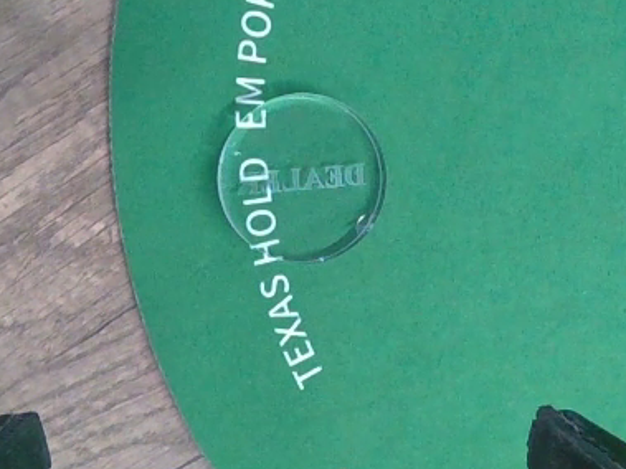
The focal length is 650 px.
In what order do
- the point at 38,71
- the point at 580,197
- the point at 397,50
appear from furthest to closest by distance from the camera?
the point at 580,197, the point at 397,50, the point at 38,71

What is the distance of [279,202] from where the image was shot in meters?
0.233

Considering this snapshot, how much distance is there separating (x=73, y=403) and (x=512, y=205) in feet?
0.592

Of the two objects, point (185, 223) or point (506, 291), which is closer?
point (185, 223)

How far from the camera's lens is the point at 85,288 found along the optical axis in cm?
22.3

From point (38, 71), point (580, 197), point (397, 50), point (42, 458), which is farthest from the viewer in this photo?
point (580, 197)

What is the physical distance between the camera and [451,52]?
248 millimetres

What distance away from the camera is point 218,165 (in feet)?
0.751

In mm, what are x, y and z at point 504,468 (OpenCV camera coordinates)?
(76, 93, 264)

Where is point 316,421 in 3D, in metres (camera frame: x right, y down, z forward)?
(0.001, 0.070, 0.244)

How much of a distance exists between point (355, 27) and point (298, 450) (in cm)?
15.9

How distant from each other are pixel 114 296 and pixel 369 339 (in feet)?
0.312

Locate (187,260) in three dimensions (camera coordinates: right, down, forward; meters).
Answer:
(-0.045, 0.009, 0.229)

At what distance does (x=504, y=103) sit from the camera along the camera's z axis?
0.834ft

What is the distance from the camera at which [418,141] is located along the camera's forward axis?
9.71 inches

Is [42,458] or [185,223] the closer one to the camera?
[42,458]

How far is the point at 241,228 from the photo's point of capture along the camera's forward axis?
23.1 cm

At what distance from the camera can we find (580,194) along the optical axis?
265mm

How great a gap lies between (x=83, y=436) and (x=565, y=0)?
0.247 meters

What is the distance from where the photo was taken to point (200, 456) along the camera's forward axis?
23.7cm

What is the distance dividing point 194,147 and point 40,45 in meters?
0.063

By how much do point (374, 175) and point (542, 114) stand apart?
0.075 meters

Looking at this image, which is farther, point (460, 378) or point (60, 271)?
point (460, 378)
